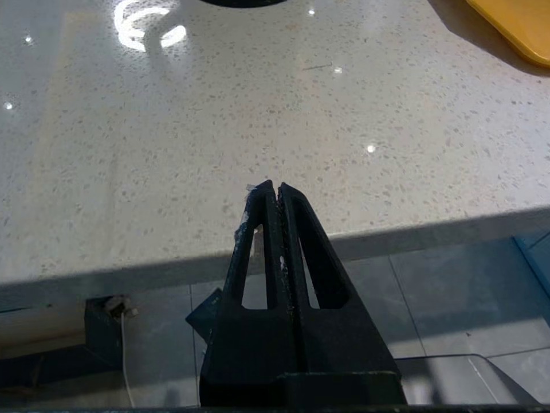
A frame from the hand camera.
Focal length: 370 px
- dist the point at (x=399, y=125) to the point at (x=140, y=257) (inches): 7.6
- lens-to-point at (x=444, y=189) distance (inches): 9.3
- distance between the point at (x=97, y=130) and the point at (x=245, y=66) (inches): 4.8
- the point at (x=245, y=66) compared to the point at (x=97, y=130), nearer: point at (x=97, y=130)
- range delta the point at (x=399, y=125) minus the point at (x=140, y=257) (inches): 2.7
